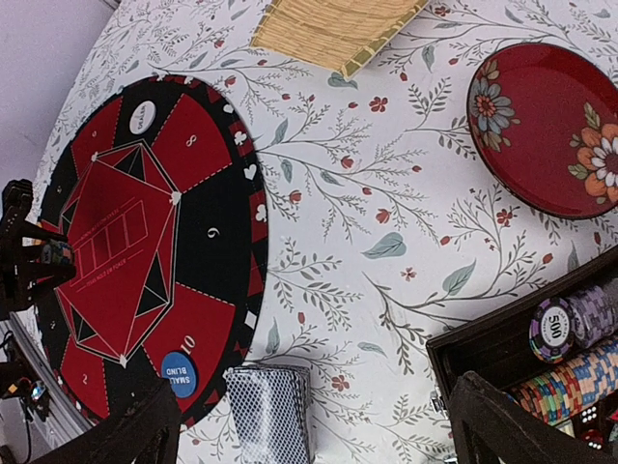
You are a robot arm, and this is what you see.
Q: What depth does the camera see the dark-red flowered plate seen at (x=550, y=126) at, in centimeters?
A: 20.9
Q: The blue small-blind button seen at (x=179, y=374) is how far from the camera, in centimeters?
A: 28.8
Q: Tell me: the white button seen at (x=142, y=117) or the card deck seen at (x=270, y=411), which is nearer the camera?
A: card deck
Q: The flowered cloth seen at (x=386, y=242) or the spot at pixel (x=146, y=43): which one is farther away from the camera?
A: spot at pixel (x=146, y=43)
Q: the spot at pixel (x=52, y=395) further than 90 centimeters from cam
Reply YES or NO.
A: NO
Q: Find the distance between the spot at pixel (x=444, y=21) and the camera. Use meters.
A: 0.261
